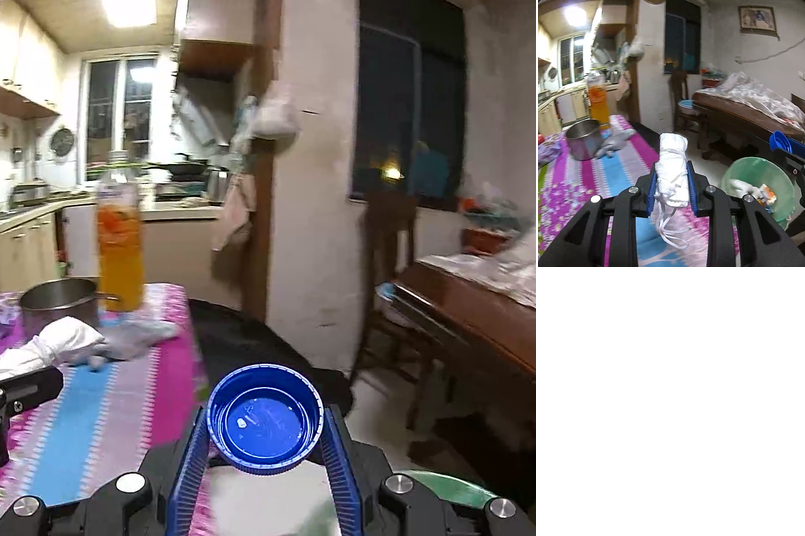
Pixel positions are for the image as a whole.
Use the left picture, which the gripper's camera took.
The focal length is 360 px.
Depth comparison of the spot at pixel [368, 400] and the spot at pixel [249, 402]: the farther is the spot at pixel [368, 400].
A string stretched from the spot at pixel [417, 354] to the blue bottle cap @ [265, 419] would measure 6.4 feet.
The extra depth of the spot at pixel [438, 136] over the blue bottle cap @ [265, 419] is 5.5 feet.
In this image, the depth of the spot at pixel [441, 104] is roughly 5.7 feet.
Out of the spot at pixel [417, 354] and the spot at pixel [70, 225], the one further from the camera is the spot at pixel [70, 225].
